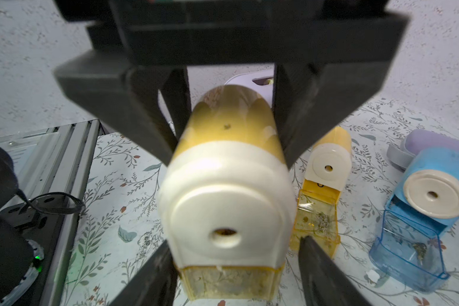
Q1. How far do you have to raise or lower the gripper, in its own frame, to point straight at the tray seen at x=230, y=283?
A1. Down: 5 mm

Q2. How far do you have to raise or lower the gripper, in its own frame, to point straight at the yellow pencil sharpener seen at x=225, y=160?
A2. Up: 58 mm

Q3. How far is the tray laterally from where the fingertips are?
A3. Left: 4 mm

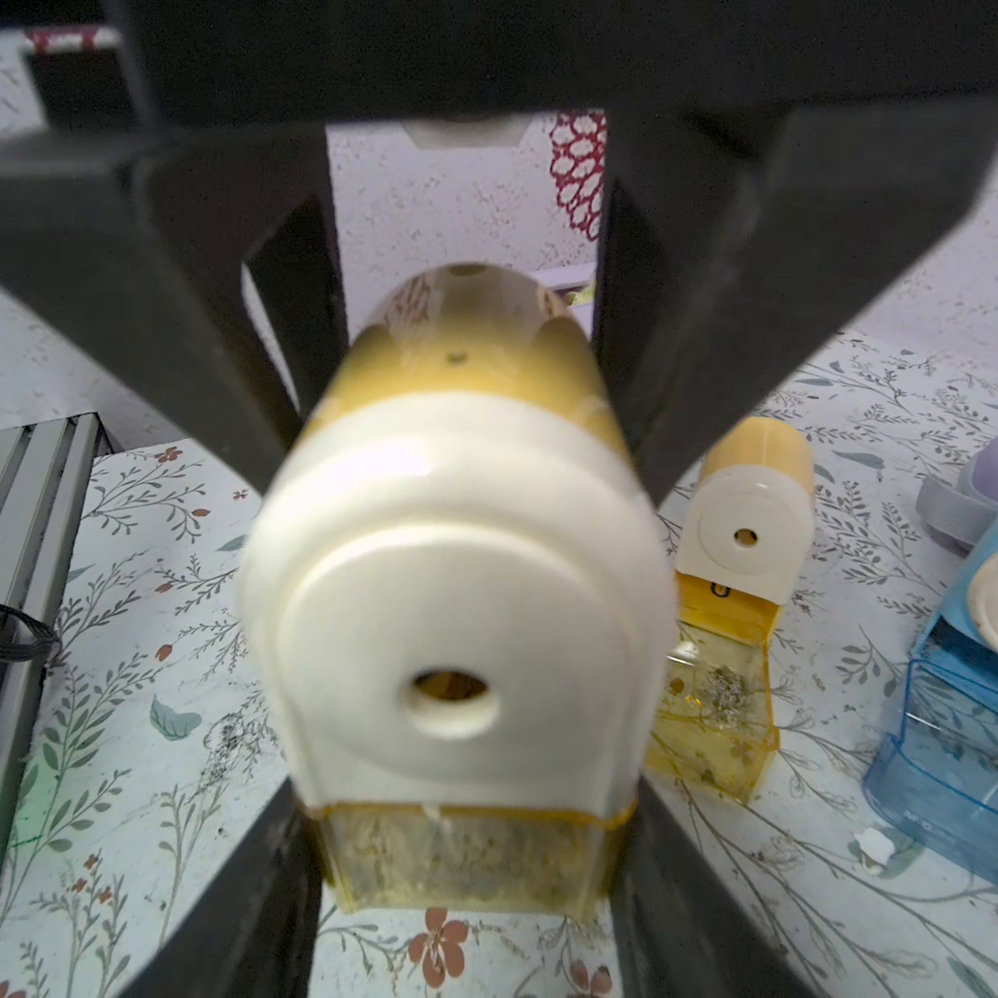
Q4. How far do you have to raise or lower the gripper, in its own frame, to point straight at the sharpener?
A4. Up: 57 mm

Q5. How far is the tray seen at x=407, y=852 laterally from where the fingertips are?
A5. Left: 9 mm

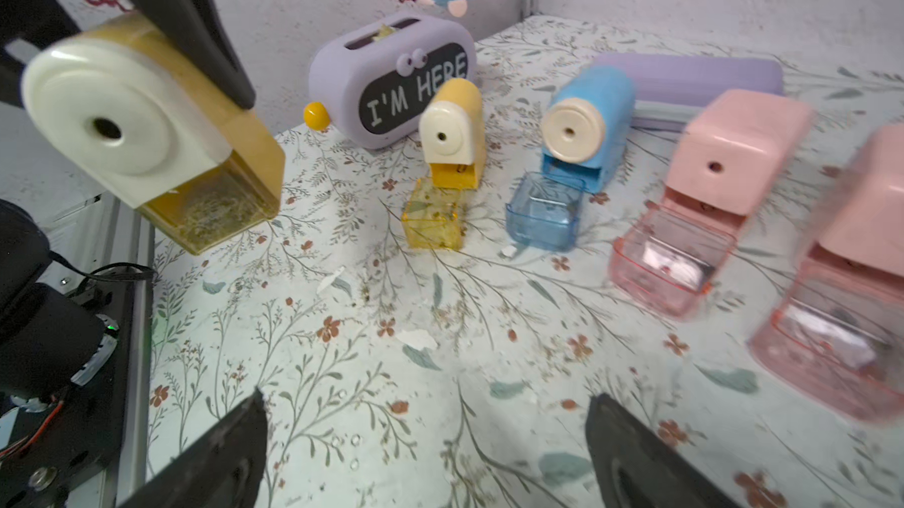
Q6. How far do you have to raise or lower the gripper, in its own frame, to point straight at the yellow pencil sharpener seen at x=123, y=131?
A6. Up: 64 mm

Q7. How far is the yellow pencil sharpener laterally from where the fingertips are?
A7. Left: 107 mm

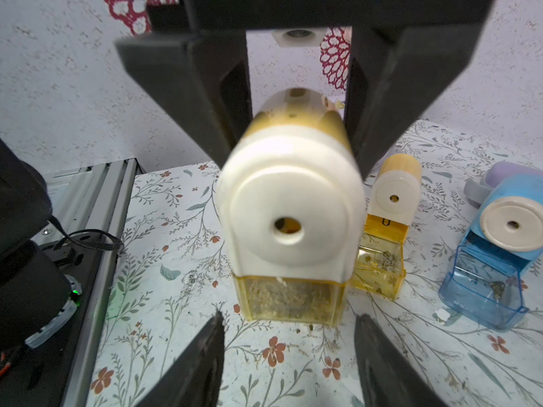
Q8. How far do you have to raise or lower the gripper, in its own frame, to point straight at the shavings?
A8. Up: 16 mm

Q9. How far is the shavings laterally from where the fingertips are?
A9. Left: 6 mm

